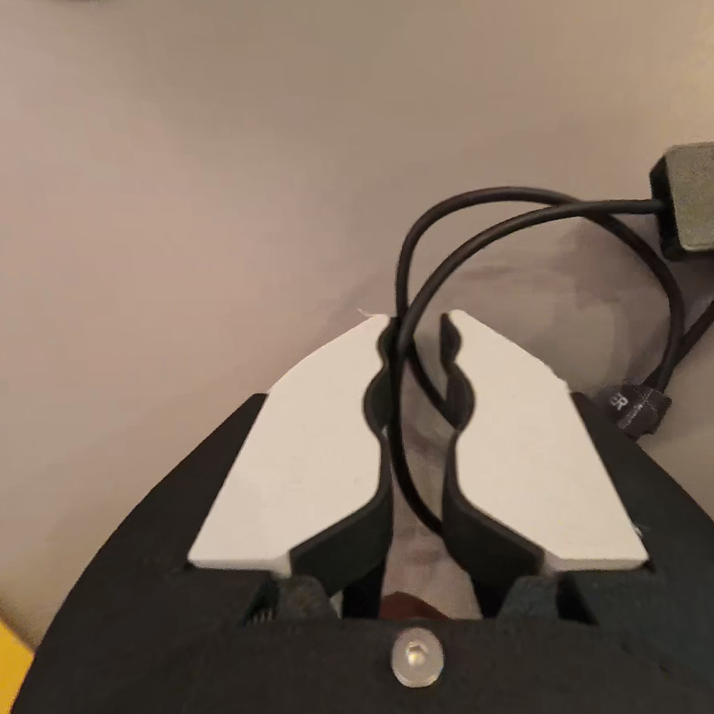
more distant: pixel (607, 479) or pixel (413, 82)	pixel (413, 82)
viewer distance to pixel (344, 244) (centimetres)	15.9
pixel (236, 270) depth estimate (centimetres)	16.8
